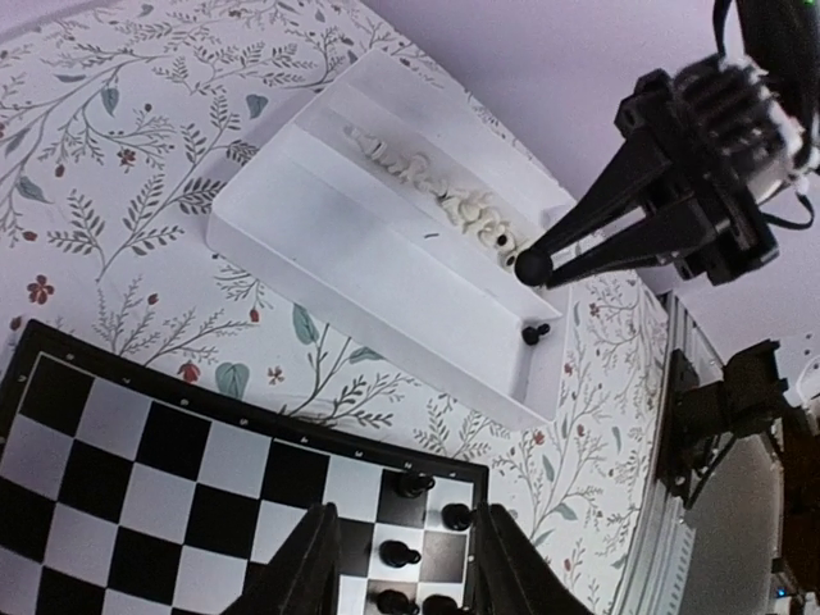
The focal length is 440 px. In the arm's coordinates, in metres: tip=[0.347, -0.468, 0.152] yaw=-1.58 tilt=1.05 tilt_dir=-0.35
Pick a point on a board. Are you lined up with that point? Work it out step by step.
Board: at (155, 490)
Spot straight below the gripper: (277, 517)
Gap right in the image ≈ -0.061 m
Gap up in the image ≈ 0.004 m
Image right, in the arm's axes = (cos(yaw), sin(yaw)) = (cos(-1.58), sin(-1.58)) = (-0.009, -1.000)
Image up, in the arm's axes = (-sin(yaw), cos(yaw)) = (1.000, -0.009)
Move = gap right × image right + gap up × image up = -0.061 × (-0.009, -1.000) + 0.004 × (1.000, -0.009) = (0.005, 0.061) m
New position = tip + move = (0.347, -0.468) + (0.005, 0.061) = (0.352, -0.407) m
Distance to move = √(0.005² + 0.061²) = 0.061 m
Lined up (within 0.02 m)? 0.061 ≥ 0.02, so no
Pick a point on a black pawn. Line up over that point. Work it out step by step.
Black pawn: at (393, 551)
Spot straight below the gripper: (277, 517)
Gap right in the image ≈ 0.063 m
Gap up in the image ≈ -0.015 m
Image right, in the arm's axes = (cos(yaw), sin(yaw)) = (cos(-1.58), sin(-1.58)) = (-0.009, -1.000)
Image up, in the arm's axes = (-sin(yaw), cos(yaw)) = (1.000, -0.009)
Move = gap right × image right + gap up × image up = 0.063 × (-0.009, -1.000) + (-0.015) × (1.000, -0.009) = (-0.016, -0.063) m
New position = tip + move = (0.347, -0.468) + (-0.016, -0.063) = (0.331, -0.531) m
Distance to move = √((-0.016)² + (-0.063)²) = 0.065 m
Already lined up (within 0.02 m)? 0.065 ≥ 0.02, so no
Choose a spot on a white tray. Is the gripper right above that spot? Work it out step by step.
White tray: at (317, 221)
Spot straight below the gripper: (277, 517)
Gap right in the image ≈ 0.007 m
Gap up in the image ≈ 0.193 m
Image right, in the arm's axes = (cos(yaw), sin(yaw)) = (cos(-1.58), sin(-1.58)) = (-0.009, -1.000)
Image up, in the arm's axes = (-sin(yaw), cos(yaw)) = (1.000, -0.009)
Move = gap right × image right + gap up × image up = 0.007 × (-0.009, -1.000) + 0.193 × (1.000, -0.009) = (0.193, -0.009) m
New position = tip + move = (0.347, -0.468) + (0.193, -0.009) = (0.540, -0.477) m
Distance to move = √(0.193² + (-0.009)²) = 0.193 m
Lined up (within 0.02 m)? 0.193 ≥ 0.02, so no
